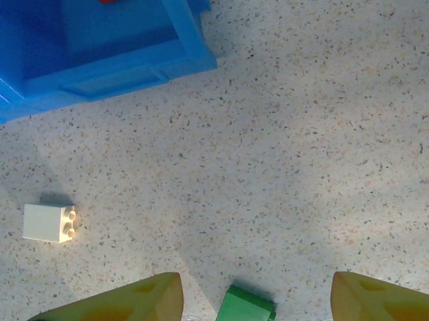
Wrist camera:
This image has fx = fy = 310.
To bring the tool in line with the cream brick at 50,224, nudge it left.
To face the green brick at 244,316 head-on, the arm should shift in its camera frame down.
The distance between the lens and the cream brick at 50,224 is 26.7 centimeters.
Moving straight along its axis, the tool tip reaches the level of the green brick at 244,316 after 9.7 centimeters.
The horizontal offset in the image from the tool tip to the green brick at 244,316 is 0.7 centimeters left.
